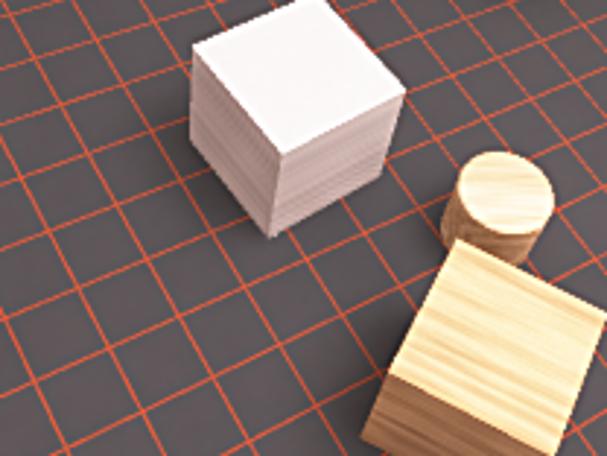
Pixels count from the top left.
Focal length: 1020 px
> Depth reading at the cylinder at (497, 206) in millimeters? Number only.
264
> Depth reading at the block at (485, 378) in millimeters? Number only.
219
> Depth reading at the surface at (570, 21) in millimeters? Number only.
334
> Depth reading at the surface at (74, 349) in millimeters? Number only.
254
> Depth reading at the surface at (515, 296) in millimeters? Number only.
231
